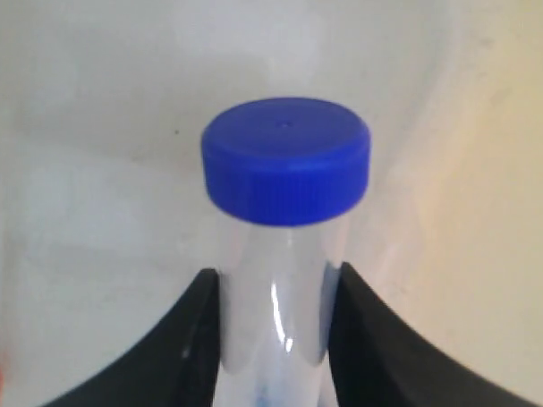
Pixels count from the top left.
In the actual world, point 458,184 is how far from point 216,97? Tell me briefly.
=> About 9.9 cm, straight-line.
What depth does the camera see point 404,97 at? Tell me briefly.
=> About 14.2 cm.
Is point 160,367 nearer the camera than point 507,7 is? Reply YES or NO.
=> YES
